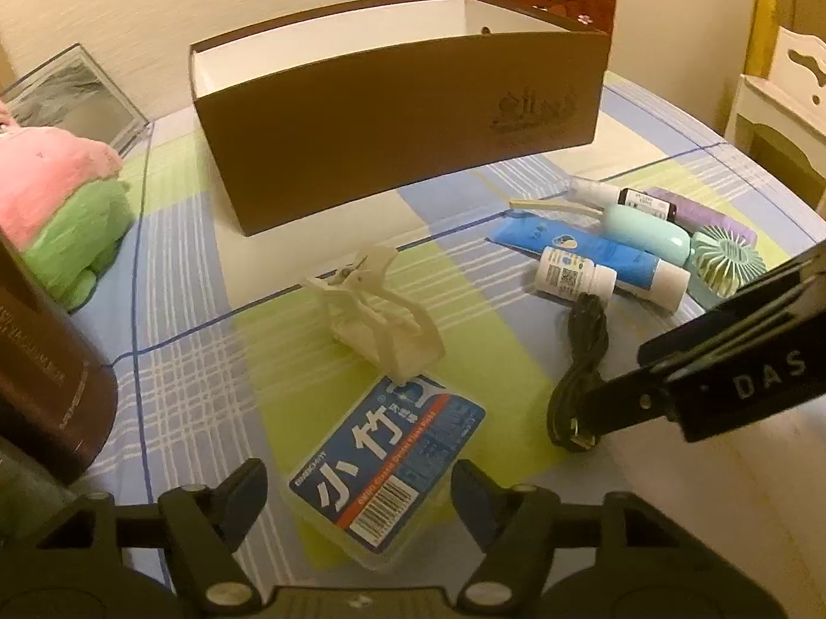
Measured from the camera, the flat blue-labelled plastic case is 17.0 cm away.
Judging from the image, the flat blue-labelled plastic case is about 8.1 cm long.
